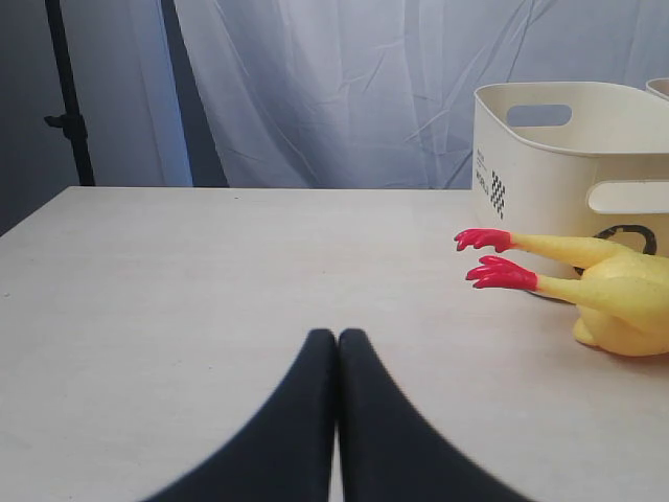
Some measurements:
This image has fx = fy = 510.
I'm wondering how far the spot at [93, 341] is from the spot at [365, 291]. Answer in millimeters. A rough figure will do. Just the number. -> 238
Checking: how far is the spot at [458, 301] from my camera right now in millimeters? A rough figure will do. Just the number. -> 468
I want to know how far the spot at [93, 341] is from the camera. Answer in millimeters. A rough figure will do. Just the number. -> 430
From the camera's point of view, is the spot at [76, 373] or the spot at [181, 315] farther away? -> spot at [181, 315]
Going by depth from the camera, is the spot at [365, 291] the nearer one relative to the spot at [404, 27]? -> Yes
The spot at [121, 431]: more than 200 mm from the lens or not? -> Yes
